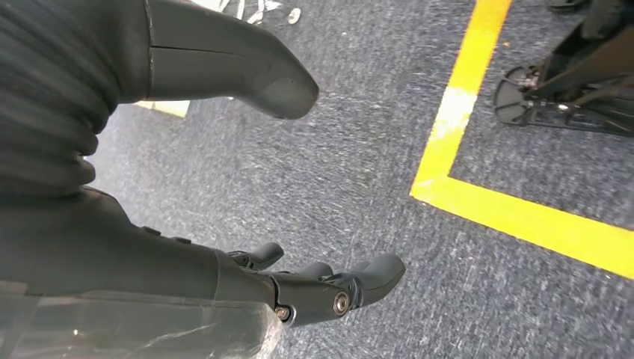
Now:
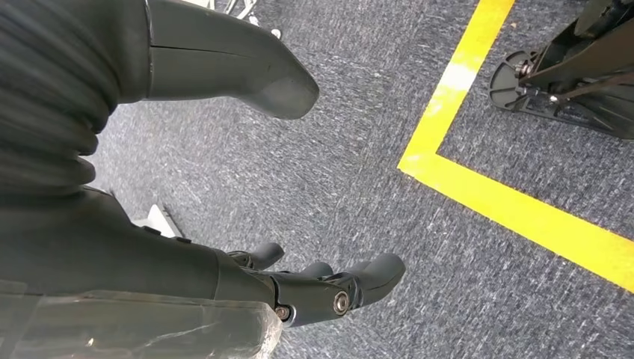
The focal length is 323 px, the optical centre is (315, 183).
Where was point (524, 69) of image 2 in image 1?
[527, 83]
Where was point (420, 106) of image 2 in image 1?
[424, 131]
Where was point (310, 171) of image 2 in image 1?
[319, 209]
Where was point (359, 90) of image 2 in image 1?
[360, 122]
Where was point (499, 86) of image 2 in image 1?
[502, 102]
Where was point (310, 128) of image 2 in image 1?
[315, 165]
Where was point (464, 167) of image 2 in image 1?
[480, 187]
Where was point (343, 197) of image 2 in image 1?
[357, 231]
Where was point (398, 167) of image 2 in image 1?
[411, 194]
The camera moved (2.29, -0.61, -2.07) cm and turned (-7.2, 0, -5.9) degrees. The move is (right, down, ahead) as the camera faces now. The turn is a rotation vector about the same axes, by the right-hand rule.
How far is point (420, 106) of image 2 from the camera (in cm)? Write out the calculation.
Same point in image 1: (424, 131)
Lens distortion: small
Corrected for the turn = (424, 131) rotated by (7.2, 0, 5.9) degrees = (434, 100)
Parallax in x = 434 − 420 = 14 px
Pixels from centre = 434 − 315 = 119 px
Depth = (focal length × move right − pixels from centre × move ahead) / parallax = (323 × 2.29 − 119 × (-2.07)) / 14 = (739.67 − (-246.33)) / 14 = 986 / 14 = 70.4 cm
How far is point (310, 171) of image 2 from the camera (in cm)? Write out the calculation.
Same point in image 1: (319, 209)
Lens distortion: small
Corrected for the turn = (319, 209) rotated by (7.2, 0, 5.9) degrees = (318, 169)
Parallax in x = 318 − 310 = 8 px, too small to triangulate
Depth ≈ 88.0 cm
